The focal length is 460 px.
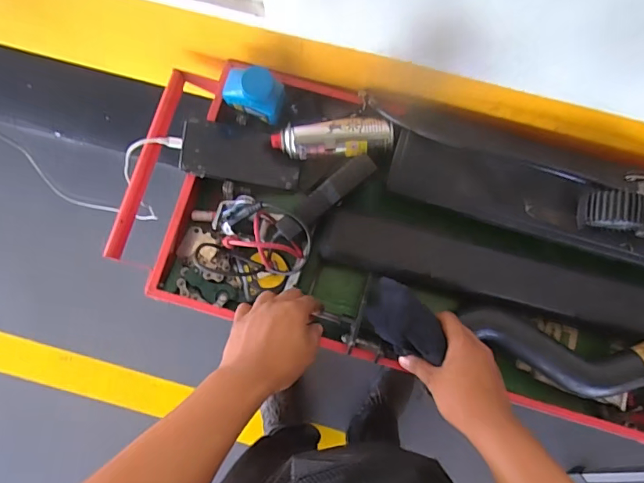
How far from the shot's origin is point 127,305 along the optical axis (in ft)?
4.685

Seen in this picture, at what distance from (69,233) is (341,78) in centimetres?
109.2

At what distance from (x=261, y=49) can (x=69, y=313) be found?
116.0 centimetres

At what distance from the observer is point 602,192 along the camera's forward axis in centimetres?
55.3

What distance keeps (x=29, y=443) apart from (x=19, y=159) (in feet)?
3.150

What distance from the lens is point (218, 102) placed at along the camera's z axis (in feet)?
2.087

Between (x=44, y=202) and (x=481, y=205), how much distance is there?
49.51 inches

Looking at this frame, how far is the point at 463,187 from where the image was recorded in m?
0.599

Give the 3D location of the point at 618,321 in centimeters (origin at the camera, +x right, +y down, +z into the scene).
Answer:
(38.5, 10.4, 59.7)

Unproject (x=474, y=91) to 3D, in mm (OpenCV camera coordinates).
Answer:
(197, -194, 593)

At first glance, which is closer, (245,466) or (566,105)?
(566,105)

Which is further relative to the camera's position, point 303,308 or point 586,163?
point 586,163

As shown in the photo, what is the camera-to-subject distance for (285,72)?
0.629 metres

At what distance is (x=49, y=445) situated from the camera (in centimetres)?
159.8

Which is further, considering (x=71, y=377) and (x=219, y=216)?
(x=71, y=377)

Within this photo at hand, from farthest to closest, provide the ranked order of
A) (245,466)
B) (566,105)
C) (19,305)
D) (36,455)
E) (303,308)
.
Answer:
1. (36,455)
2. (19,305)
3. (245,466)
4. (566,105)
5. (303,308)

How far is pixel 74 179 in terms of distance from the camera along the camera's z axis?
137.2 cm

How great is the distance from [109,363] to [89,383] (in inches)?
3.08

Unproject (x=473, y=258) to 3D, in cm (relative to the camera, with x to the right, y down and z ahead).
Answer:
(21.0, 2.3, 63.7)

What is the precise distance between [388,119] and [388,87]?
0.046m

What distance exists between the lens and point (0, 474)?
1.480 meters

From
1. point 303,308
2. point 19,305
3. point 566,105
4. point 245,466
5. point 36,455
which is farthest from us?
point 36,455

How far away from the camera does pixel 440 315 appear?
0.535 m
